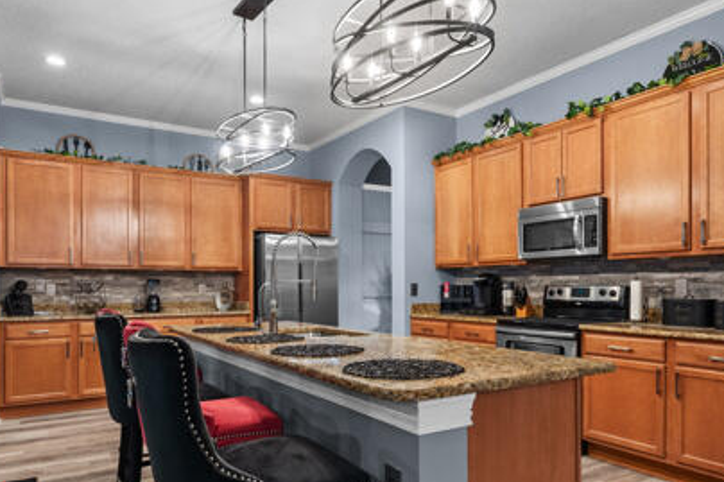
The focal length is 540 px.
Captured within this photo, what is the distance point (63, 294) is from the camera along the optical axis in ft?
17.6

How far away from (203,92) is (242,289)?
2131mm

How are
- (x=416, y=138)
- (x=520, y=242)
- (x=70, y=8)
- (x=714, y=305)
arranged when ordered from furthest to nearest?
1. (x=416, y=138)
2. (x=520, y=242)
3. (x=70, y=8)
4. (x=714, y=305)

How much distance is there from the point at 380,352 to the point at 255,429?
553 millimetres

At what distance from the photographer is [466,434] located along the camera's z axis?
1449 millimetres

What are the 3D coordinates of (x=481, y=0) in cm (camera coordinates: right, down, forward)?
(42, -83, 193)

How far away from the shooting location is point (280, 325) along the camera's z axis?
130 inches

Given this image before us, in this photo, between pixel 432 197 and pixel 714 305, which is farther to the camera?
pixel 432 197

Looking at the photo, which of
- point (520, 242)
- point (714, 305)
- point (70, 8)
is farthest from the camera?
point (520, 242)

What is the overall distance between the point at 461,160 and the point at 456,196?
1.07 feet

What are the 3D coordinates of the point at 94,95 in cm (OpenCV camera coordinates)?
(-244, -131, 513)

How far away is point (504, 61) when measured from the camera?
436 cm

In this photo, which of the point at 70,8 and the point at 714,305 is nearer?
the point at 714,305

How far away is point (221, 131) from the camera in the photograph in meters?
3.50

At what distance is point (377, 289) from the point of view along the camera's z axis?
24.5 ft

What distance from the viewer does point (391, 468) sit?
1454 millimetres

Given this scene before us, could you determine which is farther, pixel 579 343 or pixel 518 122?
pixel 518 122

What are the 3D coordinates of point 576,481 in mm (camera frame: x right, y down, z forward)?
(711, 797, 1686)

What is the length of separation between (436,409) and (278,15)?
308 cm

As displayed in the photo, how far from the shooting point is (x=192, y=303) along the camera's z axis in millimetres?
5994

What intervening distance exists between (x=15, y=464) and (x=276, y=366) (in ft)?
8.75

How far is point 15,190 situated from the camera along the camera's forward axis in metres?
4.92

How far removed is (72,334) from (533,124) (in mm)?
4375
